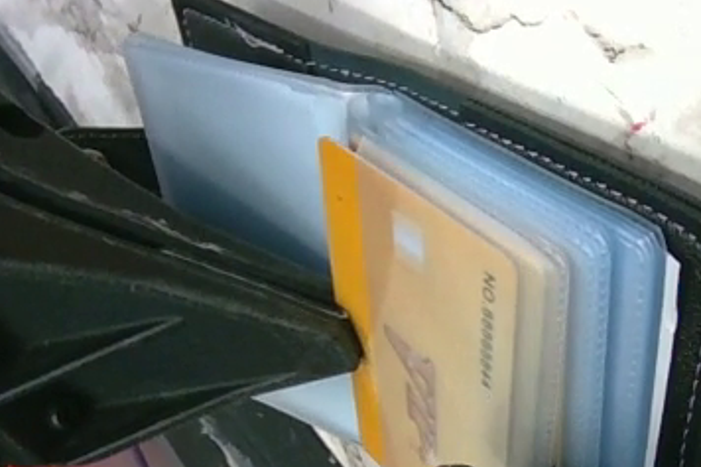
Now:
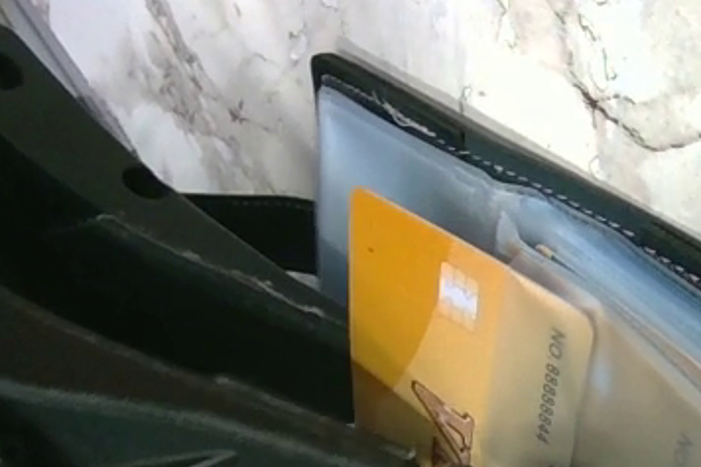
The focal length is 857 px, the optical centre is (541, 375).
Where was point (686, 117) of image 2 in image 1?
[501, 1]
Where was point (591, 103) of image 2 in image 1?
out of view
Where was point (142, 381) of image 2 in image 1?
moved
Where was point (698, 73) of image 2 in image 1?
out of view
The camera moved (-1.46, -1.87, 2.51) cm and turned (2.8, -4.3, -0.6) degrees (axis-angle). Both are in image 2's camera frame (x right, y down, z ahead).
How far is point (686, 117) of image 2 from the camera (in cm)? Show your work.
Same point in image 1: (501, 1)
Lens distortion: small
Without the rotation = (501, 1) rotated by (-2.8, 4.3, 0.6) degrees = (569, 50)
Parallax in x = 569 - 686 = -117 px
Pixels from centre = 569 - 541 = 28 px
Depth = (focal length * move right - pixels from centre * move ahead) / parallax = (857 * (-1.46) - 28 * 2.51) / (-117) = (-1251.22 - 70.28) / (-117) = -1321.5 / (-117) = 11.3 cm
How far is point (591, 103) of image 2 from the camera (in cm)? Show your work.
Same point in image 1: out of view, so can't triangulate
Depth: about 12.7 cm
